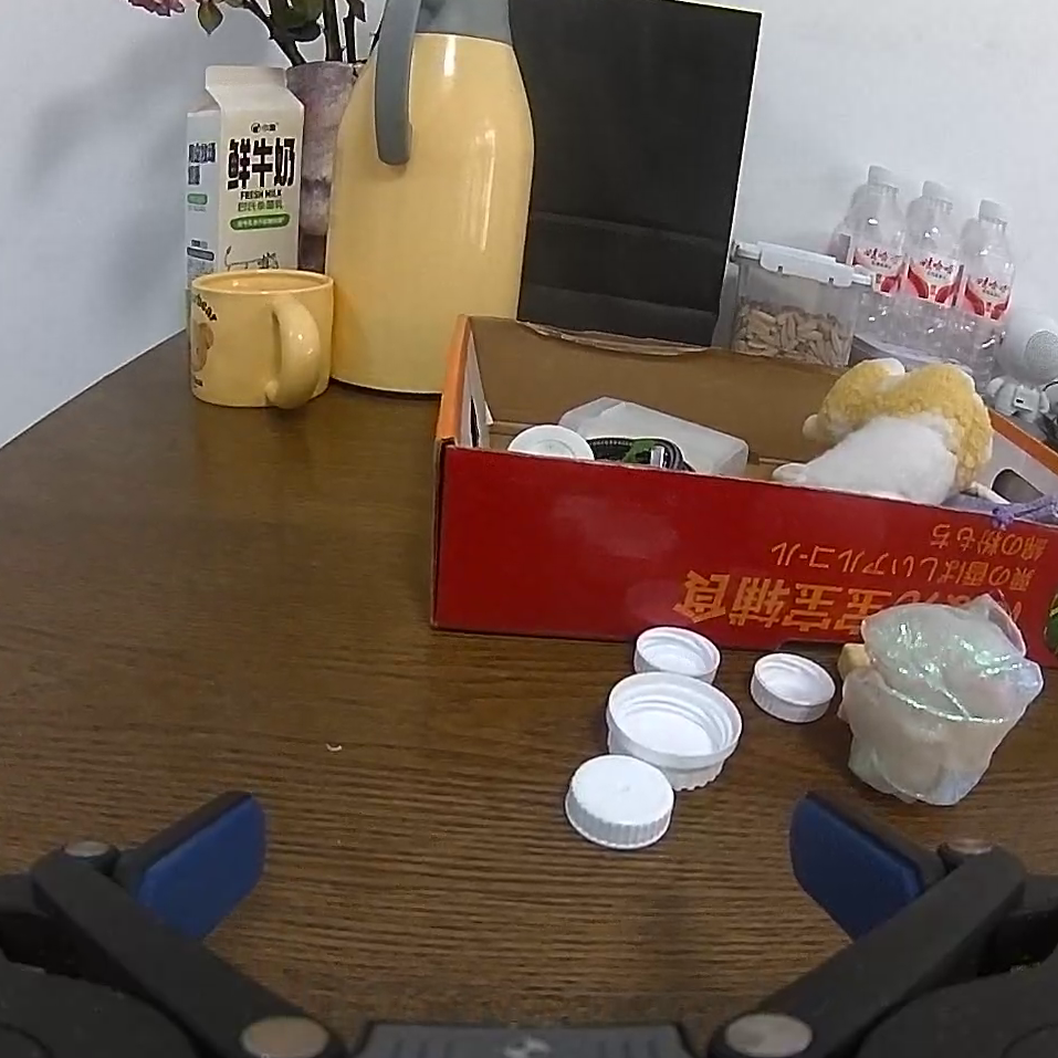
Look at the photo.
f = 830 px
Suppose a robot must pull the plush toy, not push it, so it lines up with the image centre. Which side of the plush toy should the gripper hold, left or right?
left
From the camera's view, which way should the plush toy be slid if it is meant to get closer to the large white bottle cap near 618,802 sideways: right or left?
left
